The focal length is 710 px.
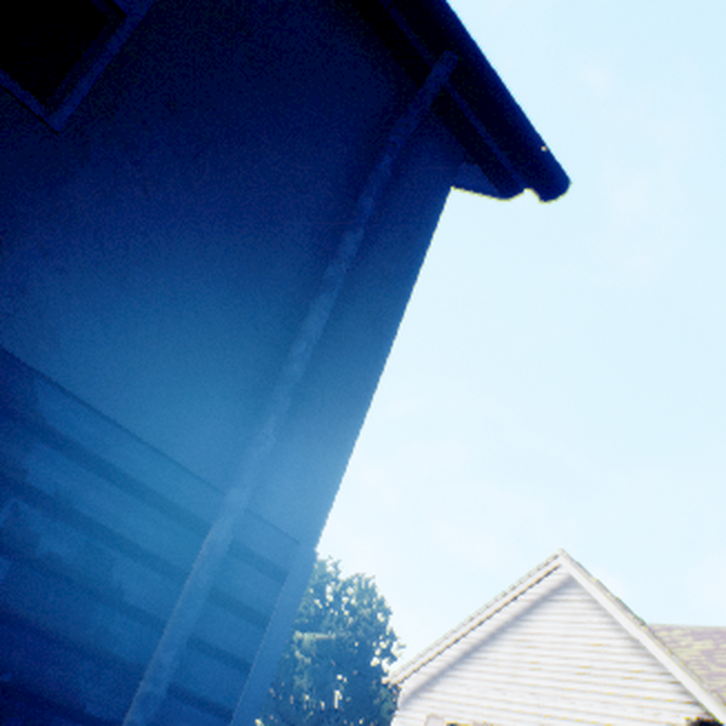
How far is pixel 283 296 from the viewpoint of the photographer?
3.99m

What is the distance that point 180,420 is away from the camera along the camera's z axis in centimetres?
335

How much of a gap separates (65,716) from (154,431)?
4.18 ft

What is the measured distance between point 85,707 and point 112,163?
2.43 meters

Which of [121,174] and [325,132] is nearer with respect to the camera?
[121,174]

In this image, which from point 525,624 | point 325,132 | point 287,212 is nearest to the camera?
point 287,212

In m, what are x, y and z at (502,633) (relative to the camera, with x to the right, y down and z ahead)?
(4.21, 8.21, 20.47)

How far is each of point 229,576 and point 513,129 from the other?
3.66 metres

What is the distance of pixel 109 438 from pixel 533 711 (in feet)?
60.8

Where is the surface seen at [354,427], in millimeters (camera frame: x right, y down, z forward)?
(-58, 394, 4115)

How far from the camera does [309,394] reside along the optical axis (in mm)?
3945

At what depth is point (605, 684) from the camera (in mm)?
17320

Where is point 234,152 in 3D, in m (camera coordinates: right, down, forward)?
(-0.69, -1.07, 4.00)

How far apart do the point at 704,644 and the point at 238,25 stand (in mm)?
21571

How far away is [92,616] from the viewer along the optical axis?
2.82m

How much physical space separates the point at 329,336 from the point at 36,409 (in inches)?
67.9

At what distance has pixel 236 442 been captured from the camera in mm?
3535

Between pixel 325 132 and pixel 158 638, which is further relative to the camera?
pixel 325 132

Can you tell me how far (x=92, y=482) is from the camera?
2.98 m

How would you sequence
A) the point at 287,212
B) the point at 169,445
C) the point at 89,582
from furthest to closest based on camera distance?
the point at 287,212, the point at 169,445, the point at 89,582

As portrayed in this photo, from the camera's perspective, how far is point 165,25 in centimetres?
389

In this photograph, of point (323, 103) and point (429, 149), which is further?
point (429, 149)

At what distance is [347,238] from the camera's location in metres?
4.28
